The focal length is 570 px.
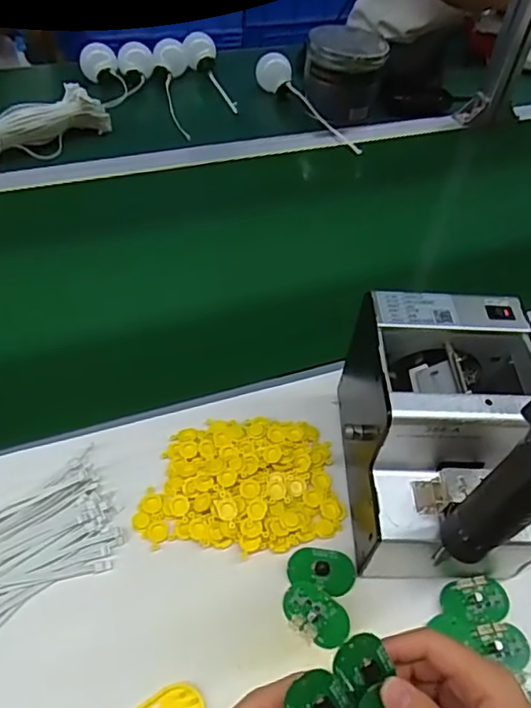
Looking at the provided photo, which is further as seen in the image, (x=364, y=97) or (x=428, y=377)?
(x=364, y=97)

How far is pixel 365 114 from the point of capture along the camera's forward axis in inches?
35.99

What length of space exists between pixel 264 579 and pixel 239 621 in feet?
0.115

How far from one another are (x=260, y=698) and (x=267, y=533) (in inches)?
5.24

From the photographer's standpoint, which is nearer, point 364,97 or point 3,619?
point 3,619

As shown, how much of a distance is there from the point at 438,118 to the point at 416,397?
0.728 meters

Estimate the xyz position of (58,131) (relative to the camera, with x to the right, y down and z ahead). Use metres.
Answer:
(-0.296, -0.319, 0.815)

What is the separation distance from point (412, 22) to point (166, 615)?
4.001 feet

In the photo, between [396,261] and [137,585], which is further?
[396,261]

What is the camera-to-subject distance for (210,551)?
0.452m

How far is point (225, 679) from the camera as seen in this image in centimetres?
40.9

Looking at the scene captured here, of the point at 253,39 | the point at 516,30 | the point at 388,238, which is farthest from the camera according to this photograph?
the point at 253,39

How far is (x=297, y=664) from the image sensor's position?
16.23 inches

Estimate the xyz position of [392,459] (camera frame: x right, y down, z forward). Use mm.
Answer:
(92, 77, 413)

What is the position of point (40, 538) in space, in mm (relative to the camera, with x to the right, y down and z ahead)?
(-175, 143, 443)

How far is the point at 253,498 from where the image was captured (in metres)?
0.467

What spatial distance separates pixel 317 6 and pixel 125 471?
177.5cm

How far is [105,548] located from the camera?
17.52 inches

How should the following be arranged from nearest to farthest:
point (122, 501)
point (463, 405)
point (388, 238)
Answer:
point (463, 405)
point (122, 501)
point (388, 238)

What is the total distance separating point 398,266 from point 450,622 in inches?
32.69

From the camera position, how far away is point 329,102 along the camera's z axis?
910 millimetres

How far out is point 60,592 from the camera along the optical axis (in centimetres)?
42.3

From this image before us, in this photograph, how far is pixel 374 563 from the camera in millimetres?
446
